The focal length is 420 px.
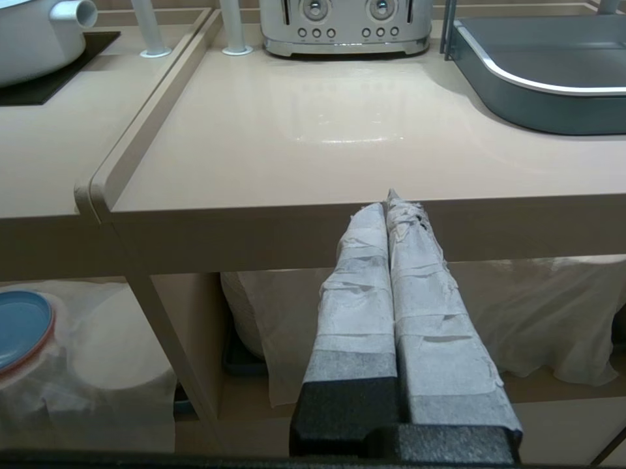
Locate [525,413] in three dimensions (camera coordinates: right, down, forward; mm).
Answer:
(402, 340, 757)

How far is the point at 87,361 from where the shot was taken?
2.627 feet

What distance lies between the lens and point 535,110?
19.85 inches

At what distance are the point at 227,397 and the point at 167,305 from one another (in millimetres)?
310

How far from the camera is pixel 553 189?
1.383 ft

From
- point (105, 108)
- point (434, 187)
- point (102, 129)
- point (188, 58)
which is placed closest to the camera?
point (434, 187)

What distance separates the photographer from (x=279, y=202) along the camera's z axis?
0.433 meters

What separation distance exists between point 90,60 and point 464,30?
65.5cm

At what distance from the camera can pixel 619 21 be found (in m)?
0.708

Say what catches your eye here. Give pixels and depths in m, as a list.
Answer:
- draped cloth (17, 404): 0.768 m

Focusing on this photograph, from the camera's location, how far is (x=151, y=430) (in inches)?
30.48

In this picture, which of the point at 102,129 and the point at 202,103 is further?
the point at 202,103

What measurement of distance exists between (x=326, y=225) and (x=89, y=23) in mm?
578

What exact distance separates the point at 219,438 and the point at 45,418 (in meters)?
0.299

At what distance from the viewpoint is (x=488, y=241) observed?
17.90 inches

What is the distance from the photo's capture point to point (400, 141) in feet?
1.692

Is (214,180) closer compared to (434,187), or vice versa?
(434,187)

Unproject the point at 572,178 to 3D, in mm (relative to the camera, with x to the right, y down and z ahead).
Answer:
(286, -62, 436)
